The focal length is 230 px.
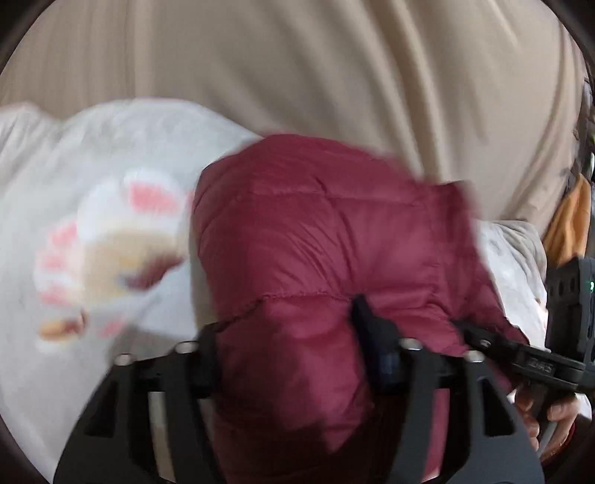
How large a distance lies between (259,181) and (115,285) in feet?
0.435

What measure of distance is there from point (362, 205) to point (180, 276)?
0.453ft

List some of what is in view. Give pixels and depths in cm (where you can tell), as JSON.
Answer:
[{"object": "white bedspread", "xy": [112, 156], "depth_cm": 17.9}, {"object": "orange garment", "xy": [573, 220]}, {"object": "beige curtain", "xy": [298, 67], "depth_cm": 24.4}, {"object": "dark red quilted puffer jacket", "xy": [327, 238], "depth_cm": 10.8}]

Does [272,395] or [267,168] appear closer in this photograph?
[272,395]

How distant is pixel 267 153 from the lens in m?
0.148

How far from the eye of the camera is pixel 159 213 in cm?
19.0

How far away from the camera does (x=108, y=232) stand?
0.151 m

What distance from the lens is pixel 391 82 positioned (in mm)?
256

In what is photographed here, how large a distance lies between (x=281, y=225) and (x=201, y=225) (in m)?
0.065

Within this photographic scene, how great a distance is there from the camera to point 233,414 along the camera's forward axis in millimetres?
62

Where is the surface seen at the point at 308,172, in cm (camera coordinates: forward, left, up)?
(13.1, -0.7, 4.2)

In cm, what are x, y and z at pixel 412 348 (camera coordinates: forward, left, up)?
(6.6, -4.0, -3.7)

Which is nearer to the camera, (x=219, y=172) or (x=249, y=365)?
(x=249, y=365)

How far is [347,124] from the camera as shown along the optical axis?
315mm

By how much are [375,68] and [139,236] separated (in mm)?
354

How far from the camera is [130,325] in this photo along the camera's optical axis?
4.58 inches

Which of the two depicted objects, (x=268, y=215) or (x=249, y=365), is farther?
(x=268, y=215)

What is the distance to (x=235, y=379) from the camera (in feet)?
0.224
